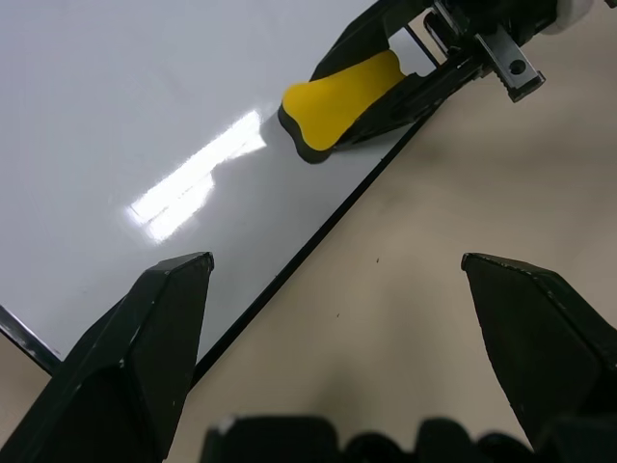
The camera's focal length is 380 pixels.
greater camera distance (the spot at (356, 26), the spot at (540, 299)) - The spot at (356, 26).
line length the spot at (203, 134) to the spot at (473, 30) - 125 millimetres.
distance from camera to the spot at (369, 232) - 195 millimetres.
the spot at (203, 134) observed depth - 175 millimetres.
distance from camera to the spot at (473, 30) - 157 millimetres.
the spot at (413, 75) range from camera - 173 millimetres.
